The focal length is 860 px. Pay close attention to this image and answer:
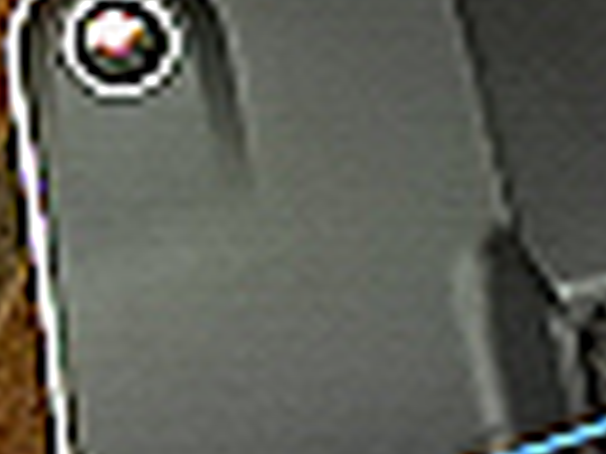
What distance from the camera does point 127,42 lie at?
43.5 centimetres

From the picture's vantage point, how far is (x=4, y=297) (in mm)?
645

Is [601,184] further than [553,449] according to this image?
Yes

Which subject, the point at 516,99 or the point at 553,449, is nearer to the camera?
the point at 553,449

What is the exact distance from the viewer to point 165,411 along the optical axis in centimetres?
42.3

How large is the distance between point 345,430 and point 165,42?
0.210 m

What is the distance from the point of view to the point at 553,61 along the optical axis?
0.476m

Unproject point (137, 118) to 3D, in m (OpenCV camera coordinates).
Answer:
(-0.079, -0.054, 0.435)

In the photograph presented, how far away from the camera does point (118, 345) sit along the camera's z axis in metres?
0.425

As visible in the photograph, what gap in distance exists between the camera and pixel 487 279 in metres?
0.424

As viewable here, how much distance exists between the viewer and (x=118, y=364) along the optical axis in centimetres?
42.4

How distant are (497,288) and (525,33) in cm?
15.6

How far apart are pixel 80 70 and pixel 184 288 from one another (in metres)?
0.117

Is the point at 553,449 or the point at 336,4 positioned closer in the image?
the point at 553,449

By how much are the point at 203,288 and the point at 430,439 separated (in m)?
0.132

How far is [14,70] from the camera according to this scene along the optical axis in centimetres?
44.1

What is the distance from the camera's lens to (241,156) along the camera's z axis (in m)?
0.435

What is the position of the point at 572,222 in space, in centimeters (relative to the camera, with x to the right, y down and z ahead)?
(14.9, -0.2, 46.2)

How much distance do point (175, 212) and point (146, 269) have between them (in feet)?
0.098

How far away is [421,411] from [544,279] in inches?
3.67

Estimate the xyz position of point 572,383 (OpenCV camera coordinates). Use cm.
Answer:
(12.4, 7.2, 38.8)
